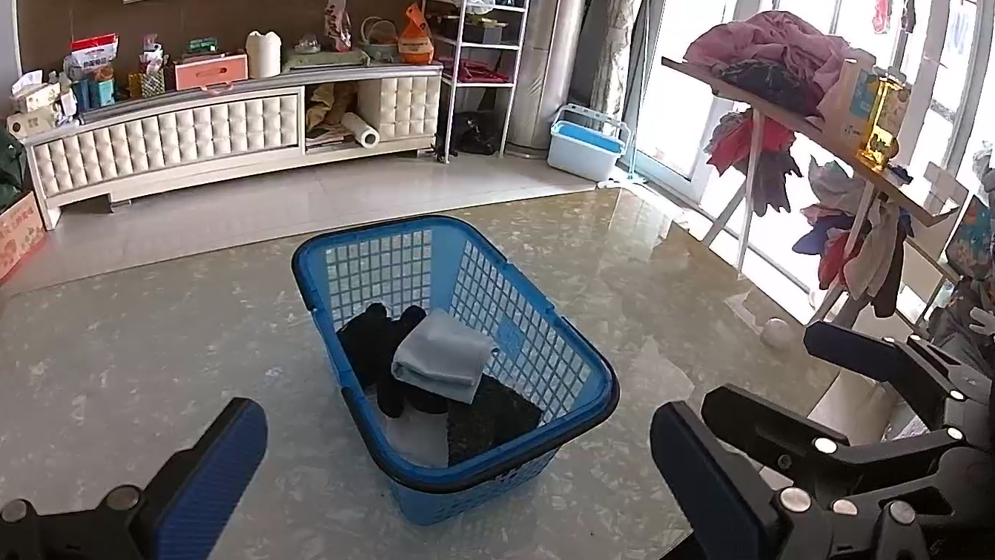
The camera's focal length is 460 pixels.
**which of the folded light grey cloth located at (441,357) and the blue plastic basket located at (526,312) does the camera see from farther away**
The blue plastic basket, it's more distant.

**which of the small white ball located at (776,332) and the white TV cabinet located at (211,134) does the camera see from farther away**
The white TV cabinet, it's more distant.

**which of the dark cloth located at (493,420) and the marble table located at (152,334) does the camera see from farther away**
The marble table, it's more distant.

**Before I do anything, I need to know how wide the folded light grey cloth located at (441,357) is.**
6.5 centimeters wide.

